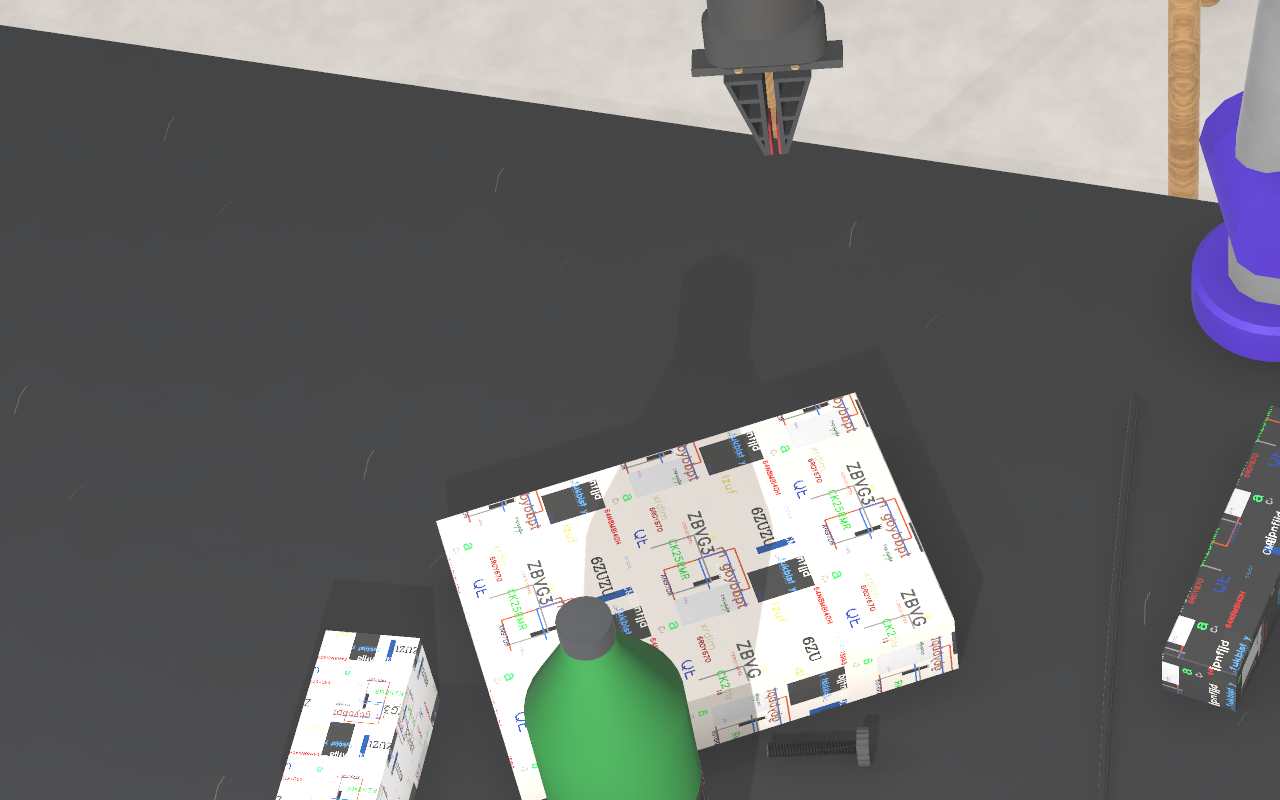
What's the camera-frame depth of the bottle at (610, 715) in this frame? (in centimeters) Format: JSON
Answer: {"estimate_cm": 166}
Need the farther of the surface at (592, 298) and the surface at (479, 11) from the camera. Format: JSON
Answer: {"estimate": "surface at (479, 11)"}
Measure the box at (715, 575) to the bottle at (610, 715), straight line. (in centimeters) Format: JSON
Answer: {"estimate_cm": 31}
